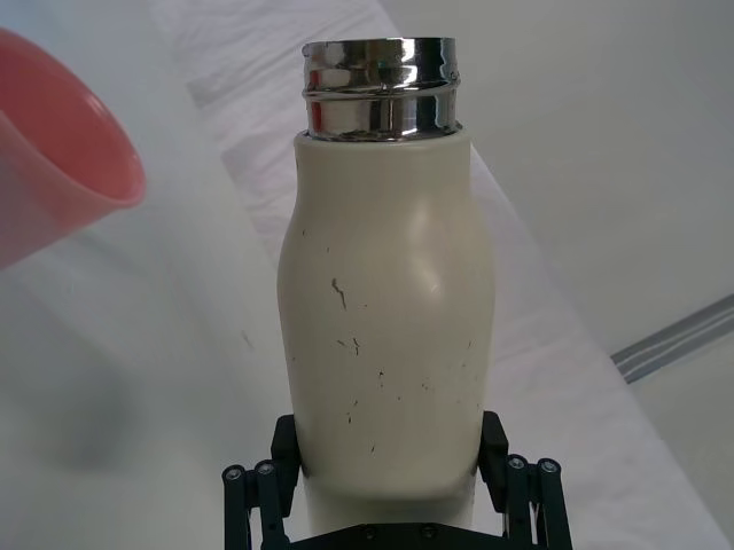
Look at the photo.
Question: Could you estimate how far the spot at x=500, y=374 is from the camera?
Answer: 55.7 cm

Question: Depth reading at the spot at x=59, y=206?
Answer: 14.4 cm

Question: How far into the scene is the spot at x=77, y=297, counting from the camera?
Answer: 23.3 cm

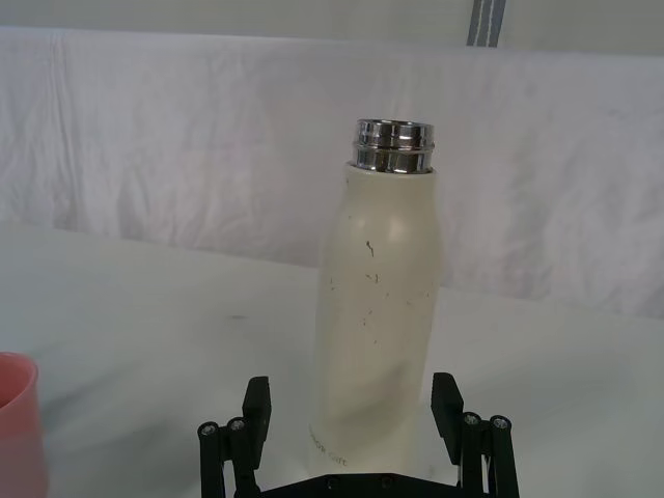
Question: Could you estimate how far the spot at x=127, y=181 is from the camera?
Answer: 68.1 cm

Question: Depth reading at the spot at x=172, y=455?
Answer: 27.6 cm

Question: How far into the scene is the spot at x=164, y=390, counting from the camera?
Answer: 33.5 cm

